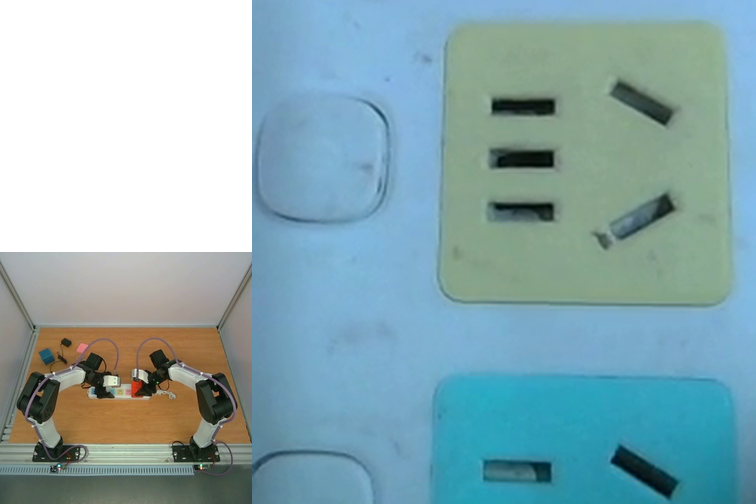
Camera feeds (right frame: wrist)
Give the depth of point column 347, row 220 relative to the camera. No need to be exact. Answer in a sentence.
From where the picture was taken, point column 347, row 220 is about 103 mm away.
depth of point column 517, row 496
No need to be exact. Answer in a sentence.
The camera is separated from point column 517, row 496 by 100 mm.
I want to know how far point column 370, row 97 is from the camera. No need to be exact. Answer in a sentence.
From the viewpoint of this photo, point column 370, row 97 is 104 mm away.
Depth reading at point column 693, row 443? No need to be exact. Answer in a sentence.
From where the picture was taken, point column 693, row 443 is about 99 mm away.
